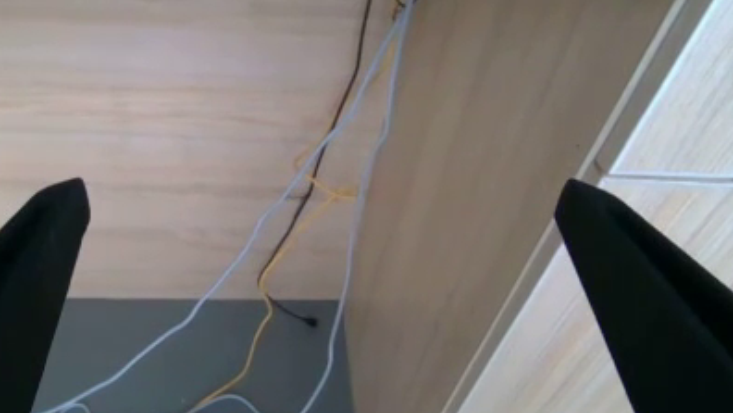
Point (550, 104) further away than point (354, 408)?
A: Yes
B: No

B

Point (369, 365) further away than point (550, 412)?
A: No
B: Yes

B

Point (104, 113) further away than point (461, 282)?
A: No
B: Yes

B

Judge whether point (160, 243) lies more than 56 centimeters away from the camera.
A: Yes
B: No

A

